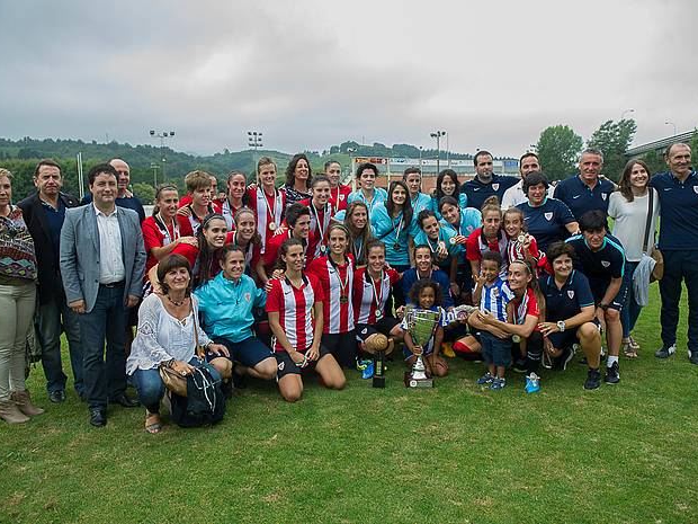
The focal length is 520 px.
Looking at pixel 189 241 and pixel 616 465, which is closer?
pixel 616 465

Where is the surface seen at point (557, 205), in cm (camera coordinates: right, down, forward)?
(222, -60, 553)

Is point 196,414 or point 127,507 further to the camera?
point 196,414

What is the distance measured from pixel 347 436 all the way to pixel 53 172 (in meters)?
3.36

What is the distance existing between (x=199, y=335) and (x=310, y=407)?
1.17 metres

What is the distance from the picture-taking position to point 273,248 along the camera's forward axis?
5680 mm

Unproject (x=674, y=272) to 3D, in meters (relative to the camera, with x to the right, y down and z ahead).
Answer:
(3.59, 0.11, 5.75)

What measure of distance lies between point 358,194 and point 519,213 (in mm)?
2279

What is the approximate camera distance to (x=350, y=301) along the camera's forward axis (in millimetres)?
5610

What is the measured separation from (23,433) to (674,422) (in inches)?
206

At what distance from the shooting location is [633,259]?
5.70m

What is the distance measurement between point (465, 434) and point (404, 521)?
123cm

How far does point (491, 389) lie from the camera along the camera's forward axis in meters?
5.00

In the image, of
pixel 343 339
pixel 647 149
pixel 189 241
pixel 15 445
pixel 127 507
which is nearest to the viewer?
pixel 127 507

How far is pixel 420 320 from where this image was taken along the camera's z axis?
206 inches

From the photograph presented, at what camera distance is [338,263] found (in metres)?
5.50

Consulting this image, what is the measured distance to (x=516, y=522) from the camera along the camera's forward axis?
9.52 feet

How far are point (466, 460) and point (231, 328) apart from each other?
2.57 metres

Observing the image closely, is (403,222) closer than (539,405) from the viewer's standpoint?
No

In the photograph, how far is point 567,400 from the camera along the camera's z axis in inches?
184

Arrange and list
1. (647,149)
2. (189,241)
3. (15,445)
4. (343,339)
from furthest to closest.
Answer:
1. (647,149)
2. (343,339)
3. (189,241)
4. (15,445)

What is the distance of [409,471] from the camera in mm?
3461

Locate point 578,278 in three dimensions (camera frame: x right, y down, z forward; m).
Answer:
(2.22, 0.16, 5.05)
